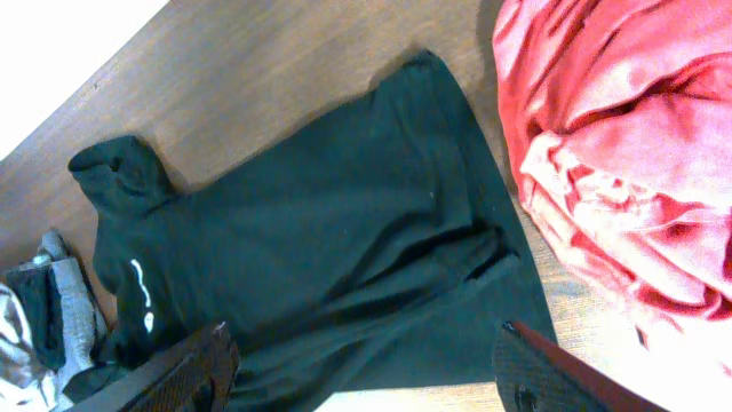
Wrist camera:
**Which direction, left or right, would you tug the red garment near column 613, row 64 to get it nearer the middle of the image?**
left

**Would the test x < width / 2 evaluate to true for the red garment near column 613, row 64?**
no

